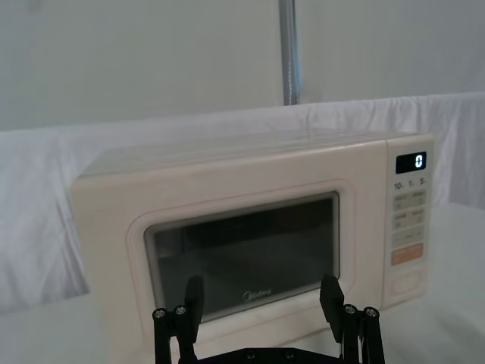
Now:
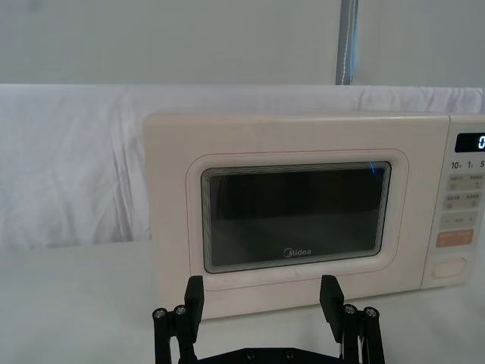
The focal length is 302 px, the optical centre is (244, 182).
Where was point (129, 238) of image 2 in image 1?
[85, 289]
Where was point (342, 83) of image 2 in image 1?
[290, 100]
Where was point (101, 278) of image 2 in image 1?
[51, 347]
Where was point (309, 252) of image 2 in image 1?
[269, 291]
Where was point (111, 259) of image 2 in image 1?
[62, 321]
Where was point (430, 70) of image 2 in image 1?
[370, 80]
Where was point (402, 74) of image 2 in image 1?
[344, 87]
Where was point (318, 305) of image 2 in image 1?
[286, 342]
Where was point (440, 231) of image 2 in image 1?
[393, 250]
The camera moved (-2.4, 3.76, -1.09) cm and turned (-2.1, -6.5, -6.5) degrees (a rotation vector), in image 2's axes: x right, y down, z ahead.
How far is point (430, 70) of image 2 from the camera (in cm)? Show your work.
Same point in image 1: (370, 80)
Lens distortion: small
Without the rotation = (370, 80) rotated by (2.1, 6.5, 6.5) degrees = (427, 79)
Disparity in y = 79 − 70 = 9 px, too small to triangulate
Estimated depth ≈ 97.1 cm
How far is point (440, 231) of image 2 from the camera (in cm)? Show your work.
Same point in image 1: (393, 250)
Lens distortion: small
Without the rotation = (393, 250) rotated by (2.1, 6.5, 6.5) degrees = (428, 262)
Disparity in y = 262 − 231 = 31 px
Pixels from centre = 262 − 182 = 80 px
Depth = (focal length × move down − pixels from centre × move ahead) ÷ disparity = (302 × 3.76 − 80 × (-1.09)) ÷ 31 = (1135.52 − (-87.2)) ÷ 31 = 1222.72 ÷ 31 = 39.4 cm
